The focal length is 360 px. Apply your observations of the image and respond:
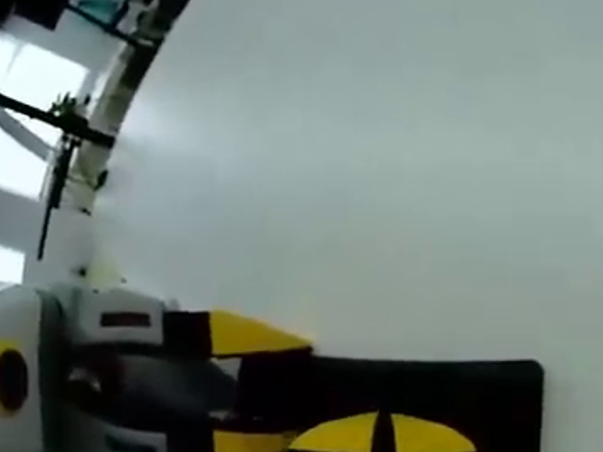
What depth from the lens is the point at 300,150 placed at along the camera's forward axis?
0.223 meters

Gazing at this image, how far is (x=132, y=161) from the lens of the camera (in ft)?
1.671

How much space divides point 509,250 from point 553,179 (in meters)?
0.034

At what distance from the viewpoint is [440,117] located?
0.158 metres

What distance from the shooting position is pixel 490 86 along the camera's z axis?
0.143 metres

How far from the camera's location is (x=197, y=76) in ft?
1.380

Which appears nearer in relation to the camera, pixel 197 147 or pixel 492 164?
pixel 492 164

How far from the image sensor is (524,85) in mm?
130

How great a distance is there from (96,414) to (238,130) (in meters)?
0.231

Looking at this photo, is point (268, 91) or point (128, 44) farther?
point (128, 44)

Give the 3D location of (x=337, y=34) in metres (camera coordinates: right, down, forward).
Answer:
(0.021, -0.143, 0.240)

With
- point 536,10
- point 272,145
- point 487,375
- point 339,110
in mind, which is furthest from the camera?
point 272,145

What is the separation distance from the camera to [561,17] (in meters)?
0.121

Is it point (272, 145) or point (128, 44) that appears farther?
point (128, 44)

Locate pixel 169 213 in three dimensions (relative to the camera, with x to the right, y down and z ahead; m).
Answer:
(-0.132, -0.013, 0.337)

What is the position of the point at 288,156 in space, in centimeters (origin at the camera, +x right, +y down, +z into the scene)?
(-0.9, -4.5, 22.9)

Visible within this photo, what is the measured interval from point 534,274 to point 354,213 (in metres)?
0.092

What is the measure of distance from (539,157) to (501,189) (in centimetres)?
2.2

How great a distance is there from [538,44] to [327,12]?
7.29 inches

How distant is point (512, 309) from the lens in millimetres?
112

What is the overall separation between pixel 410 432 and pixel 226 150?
0.839 feet

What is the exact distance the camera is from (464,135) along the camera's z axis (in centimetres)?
14.6

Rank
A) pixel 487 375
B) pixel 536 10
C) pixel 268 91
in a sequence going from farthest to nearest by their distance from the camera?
pixel 268 91 → pixel 536 10 → pixel 487 375
